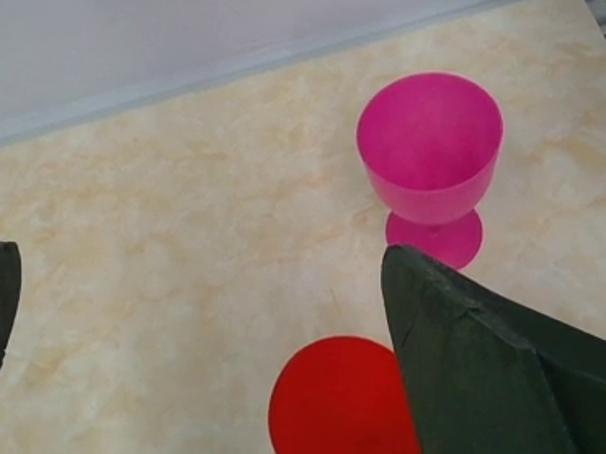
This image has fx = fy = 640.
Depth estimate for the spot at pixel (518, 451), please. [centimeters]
Approx. 9.4 cm.
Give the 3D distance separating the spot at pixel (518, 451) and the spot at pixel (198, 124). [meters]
Approx. 0.562 m.
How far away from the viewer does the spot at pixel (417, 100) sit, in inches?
Approx. 16.5 in.
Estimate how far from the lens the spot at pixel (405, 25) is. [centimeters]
Approx. 62.9 cm.
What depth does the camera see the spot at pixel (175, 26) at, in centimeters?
Approx. 59.1 cm.
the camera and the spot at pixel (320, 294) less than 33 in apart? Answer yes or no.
Yes.
